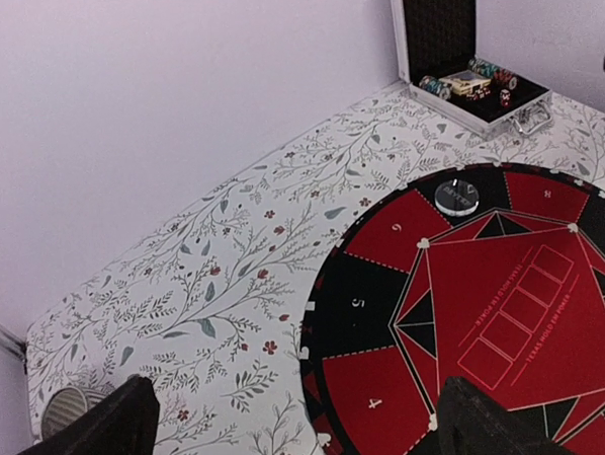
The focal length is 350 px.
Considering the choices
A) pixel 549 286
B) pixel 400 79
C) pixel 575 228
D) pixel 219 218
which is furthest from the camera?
pixel 400 79

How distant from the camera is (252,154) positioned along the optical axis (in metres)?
0.61

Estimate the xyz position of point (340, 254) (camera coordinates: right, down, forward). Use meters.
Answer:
(0.047, 0.034, 0.423)

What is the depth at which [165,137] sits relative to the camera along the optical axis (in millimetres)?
500

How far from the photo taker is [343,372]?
322 mm

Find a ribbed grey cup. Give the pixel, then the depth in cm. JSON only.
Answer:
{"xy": [66, 407], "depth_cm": 29.8}

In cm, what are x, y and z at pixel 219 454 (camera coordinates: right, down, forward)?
(-8.3, 23.0, 29.1)

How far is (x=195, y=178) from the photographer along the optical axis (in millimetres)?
569

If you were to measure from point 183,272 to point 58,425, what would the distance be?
0.28m

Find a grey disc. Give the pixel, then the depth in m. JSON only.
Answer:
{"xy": [456, 197], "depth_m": 0.422}

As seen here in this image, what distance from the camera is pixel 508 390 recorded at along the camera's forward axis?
25.8 cm

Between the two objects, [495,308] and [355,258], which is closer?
[495,308]

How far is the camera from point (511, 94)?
1.777ft

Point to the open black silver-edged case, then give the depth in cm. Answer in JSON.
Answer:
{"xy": [523, 114], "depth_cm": 48.5}

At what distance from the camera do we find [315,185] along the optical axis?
0.53 metres

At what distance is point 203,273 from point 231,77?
0.31 m

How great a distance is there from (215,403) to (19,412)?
37.9 centimetres

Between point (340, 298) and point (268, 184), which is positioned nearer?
point (340, 298)

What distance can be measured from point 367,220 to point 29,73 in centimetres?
50.8

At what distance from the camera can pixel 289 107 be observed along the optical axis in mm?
598
